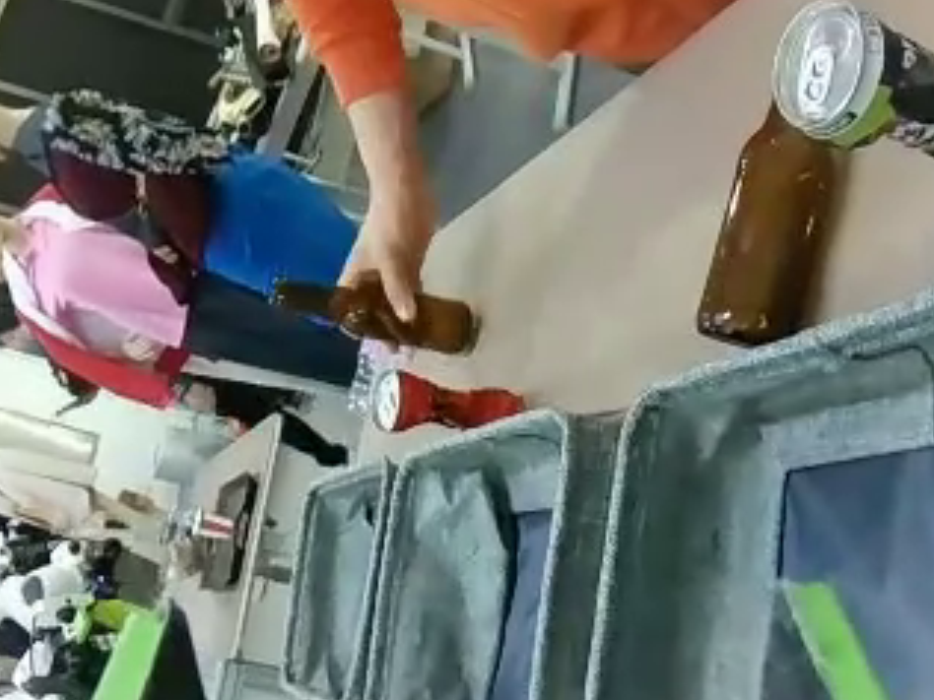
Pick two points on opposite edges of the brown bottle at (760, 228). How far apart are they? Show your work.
Actual size ≈ 5.6 cm
Opposite edges: (725, 219), (822, 245)
Size in pixels = √((822 - 725)² + (245 - 219)²) = 100 px
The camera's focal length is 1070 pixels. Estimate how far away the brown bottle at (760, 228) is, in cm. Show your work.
Depth = focal length · actual size / size in pixels = 1070 · 5.6 / 100 = 59.9 cm
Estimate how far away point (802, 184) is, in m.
0.557
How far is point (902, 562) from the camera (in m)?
0.440
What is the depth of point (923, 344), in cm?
41.2
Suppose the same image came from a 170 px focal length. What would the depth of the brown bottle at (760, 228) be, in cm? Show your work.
Depth = focal length · actual size / size in pixels = 170 · 5.6 / 100 = 9.5 cm
